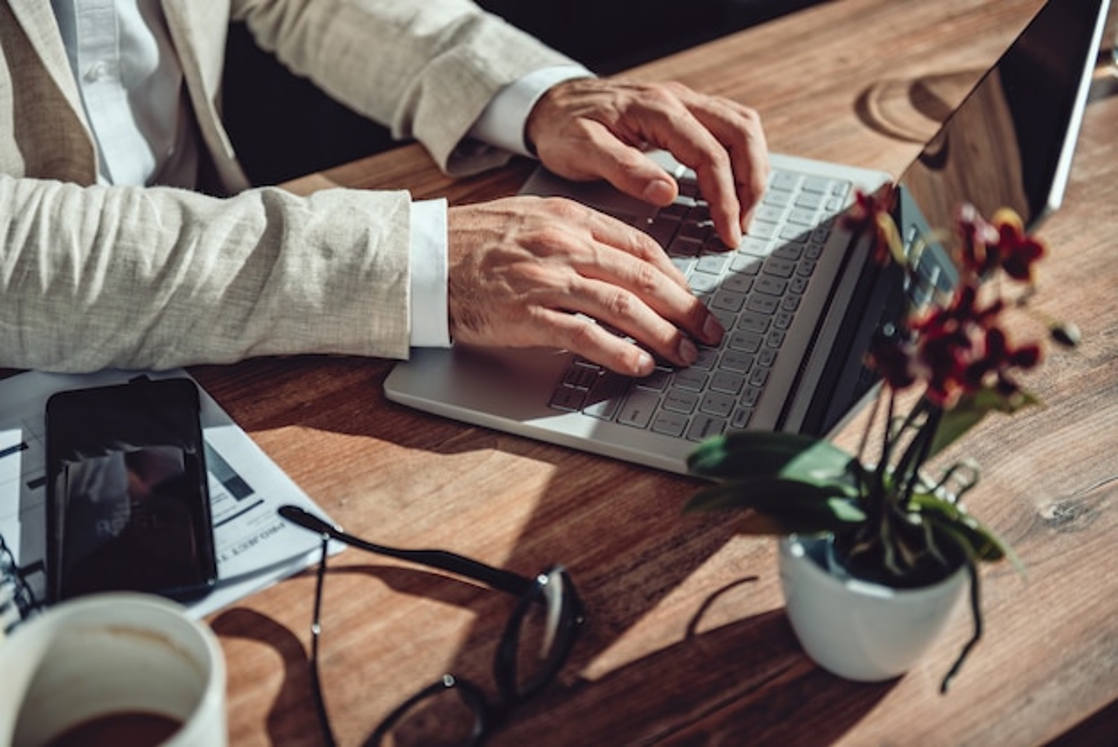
Q1. Range to the white flower pot seen at x=861, y=615 (mm)?
A1. about 831 millimeters

Q2. Looking at the smartphone seen at x=129, y=492, how wide is it (mm)?
A2. about 83 millimeters

Q3. how far away is the laptop keyboard seen at x=733, y=299 from the shirt cuff seen at x=429, y=276
(in mm)
A3. about 189 millimeters

Q4. What does the shirt cuff seen at x=429, y=276 measure lengthwise (mm)?
A4. about 84 millimeters

